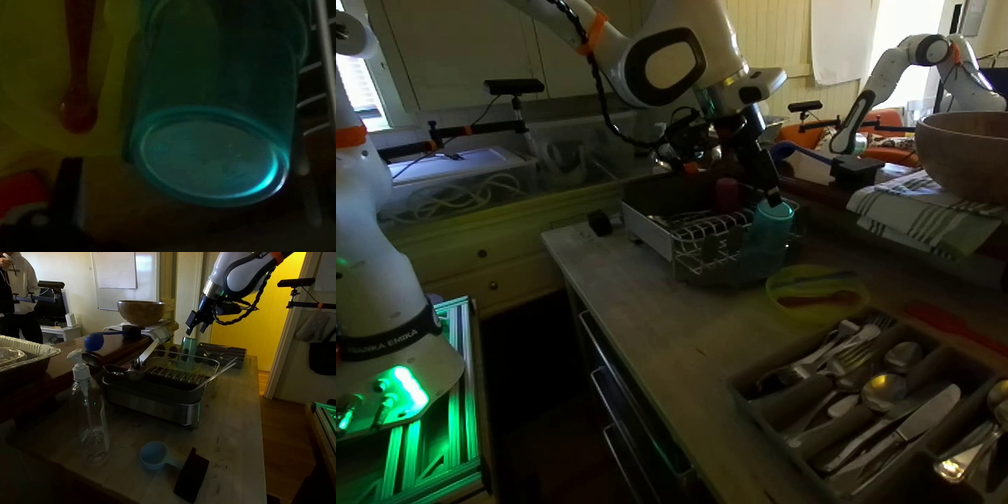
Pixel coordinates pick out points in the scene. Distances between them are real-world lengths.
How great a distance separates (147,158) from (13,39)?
0.648 ft

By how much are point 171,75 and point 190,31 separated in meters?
0.022

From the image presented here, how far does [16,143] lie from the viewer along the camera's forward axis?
0.412 meters

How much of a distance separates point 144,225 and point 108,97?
194mm

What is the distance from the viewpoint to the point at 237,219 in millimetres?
489

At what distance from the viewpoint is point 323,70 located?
23.9cm

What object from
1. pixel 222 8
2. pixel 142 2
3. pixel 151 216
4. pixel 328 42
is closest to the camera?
pixel 222 8

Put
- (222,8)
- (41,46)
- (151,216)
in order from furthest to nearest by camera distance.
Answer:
(151,216) → (41,46) → (222,8)

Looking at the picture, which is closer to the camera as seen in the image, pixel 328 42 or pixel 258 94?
pixel 258 94

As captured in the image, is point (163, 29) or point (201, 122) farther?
point (163, 29)

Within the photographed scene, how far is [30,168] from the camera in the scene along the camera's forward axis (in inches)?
17.23

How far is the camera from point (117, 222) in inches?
20.05

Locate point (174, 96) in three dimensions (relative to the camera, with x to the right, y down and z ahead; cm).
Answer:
(0.2, -1.1, 16.9)

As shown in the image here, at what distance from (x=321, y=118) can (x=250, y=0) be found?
0.202 metres

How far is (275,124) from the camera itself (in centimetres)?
16.8

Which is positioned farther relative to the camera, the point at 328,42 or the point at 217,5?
the point at 328,42

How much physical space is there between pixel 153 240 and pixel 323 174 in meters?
0.213

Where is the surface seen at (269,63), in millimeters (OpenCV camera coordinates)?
(38, -24, 181)

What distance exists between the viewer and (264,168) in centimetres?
17.6

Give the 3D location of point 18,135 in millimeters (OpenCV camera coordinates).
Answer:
(-135, 9, 405)

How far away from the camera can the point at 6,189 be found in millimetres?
451

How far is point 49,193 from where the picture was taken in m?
0.465

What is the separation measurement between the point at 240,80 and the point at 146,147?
4.4cm
